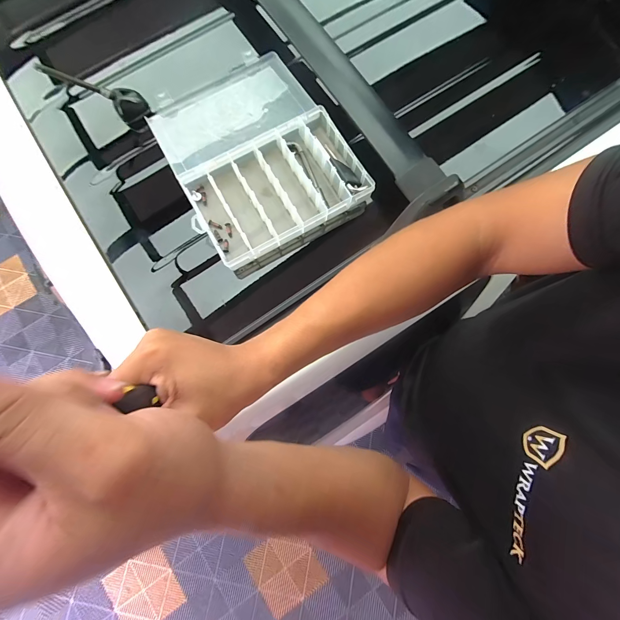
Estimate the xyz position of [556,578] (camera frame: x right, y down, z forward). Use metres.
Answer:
(0.132, 0.143, 0.156)

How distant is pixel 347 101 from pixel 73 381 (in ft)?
1.806

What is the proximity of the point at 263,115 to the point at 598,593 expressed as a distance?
666 mm

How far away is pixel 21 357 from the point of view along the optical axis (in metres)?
2.043

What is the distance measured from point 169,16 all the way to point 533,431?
1246 mm

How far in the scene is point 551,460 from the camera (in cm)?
17.5

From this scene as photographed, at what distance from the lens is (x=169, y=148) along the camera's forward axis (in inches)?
20.32

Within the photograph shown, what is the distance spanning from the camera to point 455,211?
26.2 cm

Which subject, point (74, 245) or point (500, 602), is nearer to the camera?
point (500, 602)

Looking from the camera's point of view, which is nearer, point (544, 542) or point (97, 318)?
point (544, 542)

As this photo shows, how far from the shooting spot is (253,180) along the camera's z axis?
1.686 ft

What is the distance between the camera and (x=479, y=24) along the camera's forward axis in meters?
1.201

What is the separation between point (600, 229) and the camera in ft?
0.637

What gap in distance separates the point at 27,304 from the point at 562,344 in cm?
297.2

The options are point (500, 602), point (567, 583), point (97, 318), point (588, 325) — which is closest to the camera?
point (567, 583)

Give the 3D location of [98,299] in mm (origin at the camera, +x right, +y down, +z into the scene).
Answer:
(-383, -19, 528)

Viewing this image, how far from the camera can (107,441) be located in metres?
0.099

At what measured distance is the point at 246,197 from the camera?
0.504 m

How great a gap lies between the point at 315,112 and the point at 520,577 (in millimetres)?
612

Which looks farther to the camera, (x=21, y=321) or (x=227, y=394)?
(x=21, y=321)

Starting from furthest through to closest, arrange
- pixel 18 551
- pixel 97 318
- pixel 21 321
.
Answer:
pixel 21 321
pixel 97 318
pixel 18 551

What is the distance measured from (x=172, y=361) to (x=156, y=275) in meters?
0.387

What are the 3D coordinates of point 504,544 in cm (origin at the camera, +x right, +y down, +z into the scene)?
(12.7, 15.3, 19.1)
